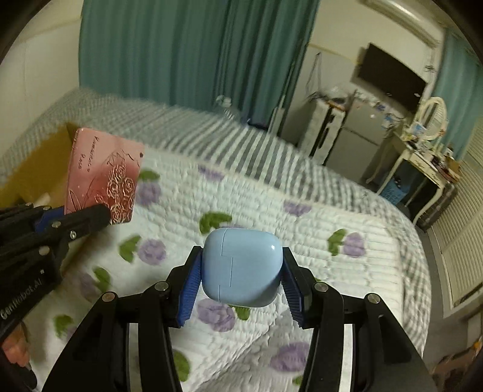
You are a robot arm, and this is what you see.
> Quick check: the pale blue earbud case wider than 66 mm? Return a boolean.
false
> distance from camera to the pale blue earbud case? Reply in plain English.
About 94 mm from the camera.
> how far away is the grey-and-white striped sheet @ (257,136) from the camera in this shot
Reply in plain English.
It's roughly 399 mm from the lens.
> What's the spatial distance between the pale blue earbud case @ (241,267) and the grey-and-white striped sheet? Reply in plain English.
roughly 357 mm
